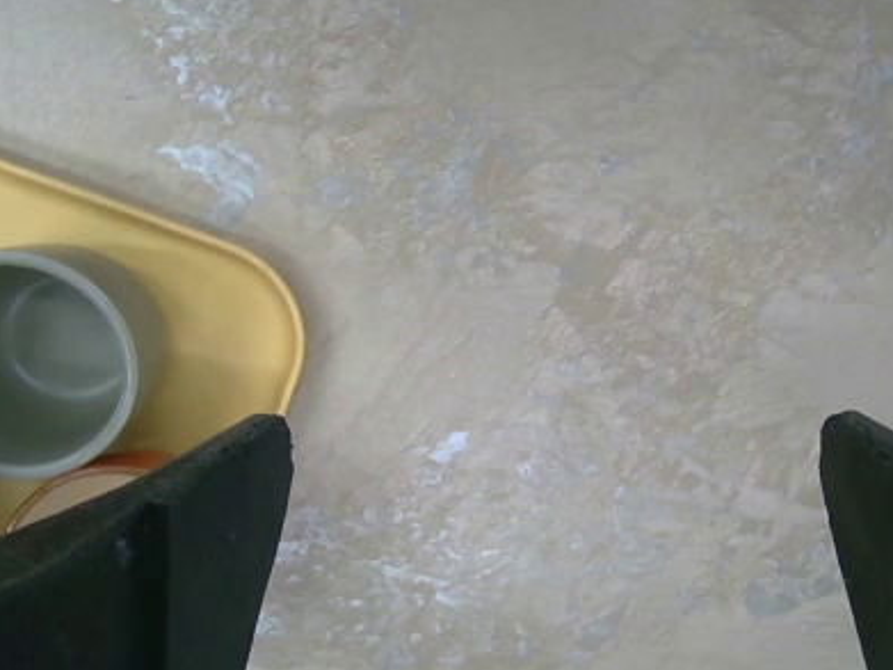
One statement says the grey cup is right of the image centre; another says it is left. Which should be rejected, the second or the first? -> the first
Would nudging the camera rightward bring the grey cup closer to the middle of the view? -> no
